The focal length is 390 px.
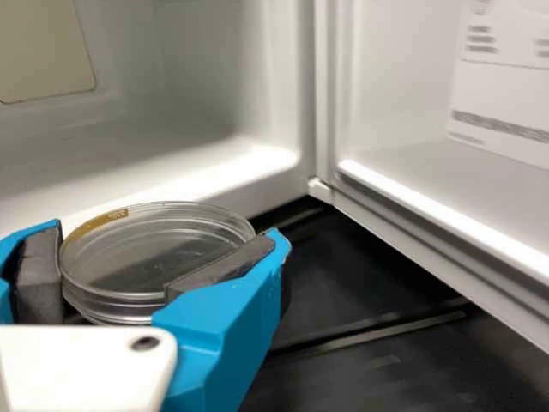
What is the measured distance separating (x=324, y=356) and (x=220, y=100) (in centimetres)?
27.8

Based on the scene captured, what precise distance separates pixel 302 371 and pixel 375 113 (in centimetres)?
16.4

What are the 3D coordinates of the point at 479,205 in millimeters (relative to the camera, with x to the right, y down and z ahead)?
(103, 1, 193)

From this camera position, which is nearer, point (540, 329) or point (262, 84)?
point (540, 329)

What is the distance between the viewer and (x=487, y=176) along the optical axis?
0.604 ft

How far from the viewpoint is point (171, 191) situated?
29.1cm

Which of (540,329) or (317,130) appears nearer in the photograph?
(540,329)

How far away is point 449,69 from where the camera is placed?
7.42 inches

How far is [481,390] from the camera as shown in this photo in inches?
8.02

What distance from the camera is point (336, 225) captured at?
1.157ft

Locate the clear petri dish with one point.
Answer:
(154, 245)

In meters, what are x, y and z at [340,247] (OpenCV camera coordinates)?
(0.059, 0.038, 0.329)

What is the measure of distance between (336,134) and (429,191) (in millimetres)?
90

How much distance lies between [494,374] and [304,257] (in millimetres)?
153

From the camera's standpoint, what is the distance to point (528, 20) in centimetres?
14.7

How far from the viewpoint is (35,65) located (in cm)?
41.9

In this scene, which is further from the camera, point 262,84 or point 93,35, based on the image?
point 93,35

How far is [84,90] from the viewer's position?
1.495ft
